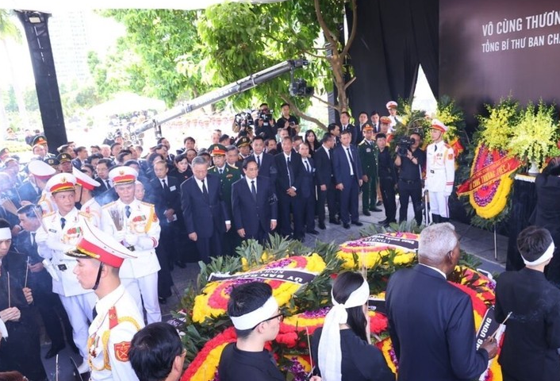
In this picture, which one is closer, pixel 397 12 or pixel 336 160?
pixel 336 160

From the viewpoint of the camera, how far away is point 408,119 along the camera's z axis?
277 inches

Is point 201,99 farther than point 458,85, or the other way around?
point 201,99

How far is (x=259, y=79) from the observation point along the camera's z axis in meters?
9.31

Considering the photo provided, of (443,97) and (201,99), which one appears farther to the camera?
(201,99)

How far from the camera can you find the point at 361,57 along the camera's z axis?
33.4 ft

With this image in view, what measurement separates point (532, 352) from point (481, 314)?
494mm

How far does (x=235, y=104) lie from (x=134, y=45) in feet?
24.9

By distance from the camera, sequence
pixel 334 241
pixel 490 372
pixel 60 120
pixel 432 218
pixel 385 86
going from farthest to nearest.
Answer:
pixel 385 86 → pixel 60 120 → pixel 432 218 → pixel 334 241 → pixel 490 372

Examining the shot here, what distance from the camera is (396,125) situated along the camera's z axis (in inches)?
283

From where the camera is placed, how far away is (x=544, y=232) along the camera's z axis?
2.43 m

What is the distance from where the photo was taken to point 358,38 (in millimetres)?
10177

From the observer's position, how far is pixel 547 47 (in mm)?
5828

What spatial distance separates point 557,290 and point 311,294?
1.31 metres

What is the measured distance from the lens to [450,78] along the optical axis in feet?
24.5

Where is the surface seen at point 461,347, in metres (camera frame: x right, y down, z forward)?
(0.75, 0.64, 1.94)

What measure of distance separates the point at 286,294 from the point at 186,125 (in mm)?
14618

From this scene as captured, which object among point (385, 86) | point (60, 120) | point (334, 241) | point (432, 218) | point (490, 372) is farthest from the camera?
point (385, 86)

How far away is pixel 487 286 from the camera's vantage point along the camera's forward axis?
3.24 meters

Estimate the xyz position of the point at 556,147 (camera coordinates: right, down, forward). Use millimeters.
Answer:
(3101, -485, 5277)

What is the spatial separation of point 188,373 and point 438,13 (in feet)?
24.1

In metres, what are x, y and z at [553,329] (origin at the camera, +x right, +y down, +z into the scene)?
(1.36, 0.69, 2.34)

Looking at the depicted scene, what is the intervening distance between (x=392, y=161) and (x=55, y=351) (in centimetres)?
493
